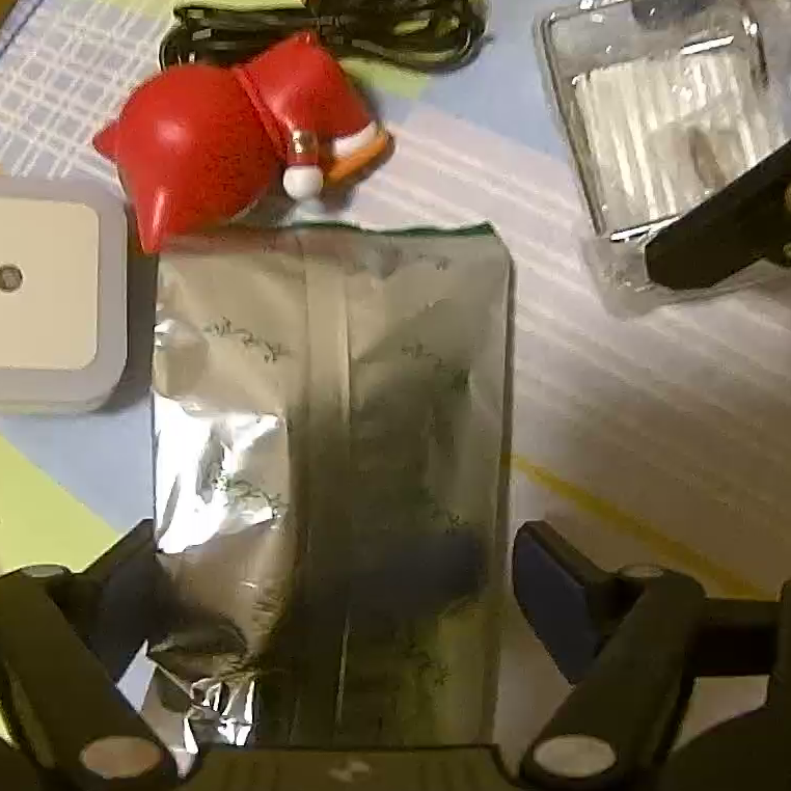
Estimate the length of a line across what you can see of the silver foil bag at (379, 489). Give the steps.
Physical size ≈ 6.6 cm
Edges: (156, 486), (501, 492)
Apparent size = sqrt((501 - 156)^2 + (492 - 486)^2) = 345 px
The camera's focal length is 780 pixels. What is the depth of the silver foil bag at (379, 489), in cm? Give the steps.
Depth = focal length * physical size / apparent size = 780 * 6.6 / 345 = 14.9 cm
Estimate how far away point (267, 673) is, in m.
0.124
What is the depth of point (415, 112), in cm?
21.2
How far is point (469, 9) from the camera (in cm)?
20.7
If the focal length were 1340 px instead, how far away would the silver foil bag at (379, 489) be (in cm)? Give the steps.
Depth = focal length * physical size / apparent size = 1340 * 6.6 / 345 = 25.6 cm
